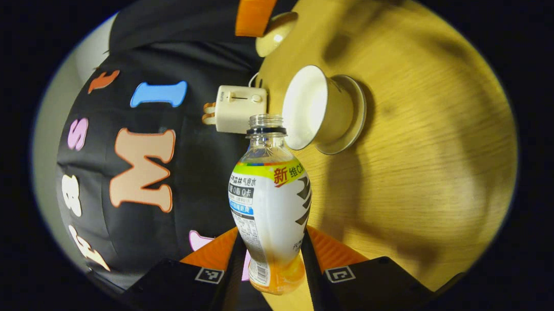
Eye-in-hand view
**What's the camera-distance offset of the spot at (143, 119) beyond the spot at (363, 79)? A rough figure will do. Answer in a sentence.**
Behind the spot at (363, 79), at a greater camera distance, sits the spot at (143, 119), by 356 mm.

**Guess how far the spot at (207, 182) is from the lens. A rough figure will do. Answer in a sentence.**
The estimated depth of the spot at (207, 182) from the camera is 555 mm.

**Okay, the spot at (339, 56) versus the spot at (391, 170): which one's closer to the camera? Answer in a sentence.**
Of the spot at (339, 56) and the spot at (391, 170), the lower depth value goes to the spot at (391, 170).

